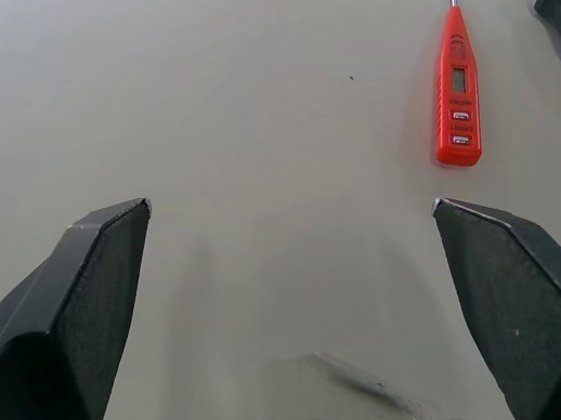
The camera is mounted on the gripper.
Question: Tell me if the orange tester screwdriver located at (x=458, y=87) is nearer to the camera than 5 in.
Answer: No

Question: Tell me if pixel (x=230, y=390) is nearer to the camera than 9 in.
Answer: Yes

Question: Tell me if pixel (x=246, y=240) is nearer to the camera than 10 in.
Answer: Yes

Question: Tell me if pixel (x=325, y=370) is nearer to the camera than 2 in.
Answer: No

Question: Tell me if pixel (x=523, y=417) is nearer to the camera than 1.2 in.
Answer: No

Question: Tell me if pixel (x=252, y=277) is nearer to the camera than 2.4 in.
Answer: No

